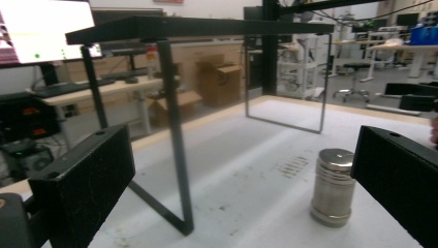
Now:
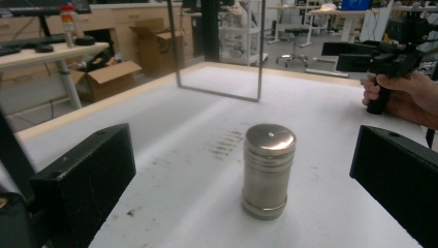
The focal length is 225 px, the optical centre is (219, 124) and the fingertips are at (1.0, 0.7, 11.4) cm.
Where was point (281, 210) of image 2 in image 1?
[345, 220]
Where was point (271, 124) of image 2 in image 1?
[338, 149]
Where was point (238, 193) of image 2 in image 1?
[306, 204]
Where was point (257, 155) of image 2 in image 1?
[328, 169]
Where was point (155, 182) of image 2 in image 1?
[238, 189]
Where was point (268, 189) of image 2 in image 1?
[335, 199]
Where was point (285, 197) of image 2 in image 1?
[349, 211]
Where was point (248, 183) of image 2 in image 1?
[318, 193]
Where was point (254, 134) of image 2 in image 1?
[325, 154]
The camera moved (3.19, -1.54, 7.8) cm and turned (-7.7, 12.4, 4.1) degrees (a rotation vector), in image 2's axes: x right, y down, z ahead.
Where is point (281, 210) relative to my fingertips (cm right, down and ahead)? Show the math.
In image 1: (345, 220)
Lens distortion: small
With the camera's turn undone = (345, 220) rotated by (7.7, -12.4, -4.1) degrees = (288, 173)
Shift in y = 173 − 210 = -37 px
Pixels from centre = 173 − 124 = 49 px
Depth = (focal length × move down − pixels from centre × move ahead) ÷ shift = (225 × (-1.54) − 49 × 7.8) ÷ (-37) = (-346.5 − 382.2) ÷ (-37) = -728.7 ÷ (-37) = 19.7 cm
Right of the camera = (x − centre x) × depth ÷ focal length = (281 − 219) × 19.7 ÷ 225 = 5.4 cm
Down from the camera = (y − centre y) × depth ÷ focal length = (210 − 124) × 19.7 ÷ 225 = 7.5 cm
Offset = (right, down, depth) − fingertips = (5.4, 7.5, 19.7) − (1.0, 0.7, 11.4) = (4.4, 6.8, 8.3) cm
Between the fingers? no
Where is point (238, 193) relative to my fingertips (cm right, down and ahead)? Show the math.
In image 1: (306, 204)
Lens distortion: small
With the camera's turn undone = (306, 204) rotated by (7.7, -12.4, -4.1) degrees = (255, 164)
Shift in y = 164 − 193 = -29 px
Pixels from centre = 164 − 124 = 40 px
Depth = (focal length × move down − pixels from centre × move ahead) ÷ shift = (225 × (-1.54) − 40 × 7.8) ÷ (-29) = (-346.5 − 312) ÷ (-29) = -658.5 ÷ (-29) = 22.7 cm
Right of the camera = (x − centre x) × depth ÷ focal length = (238 − 219) × 22.7 ÷ 225 = 1.9 cm
Down from the camera = (y − centre y) × depth ÷ focal length = (193 − 124) × 22.7 ÷ 225 = 7.0 cm
Offset = (right, down, depth) − fingertips = (1.9, 7.0, 22.7) − (1.0, 0.7, 11.4) = (0.9, 6.3, 11.3) cm
Between the fingers? no
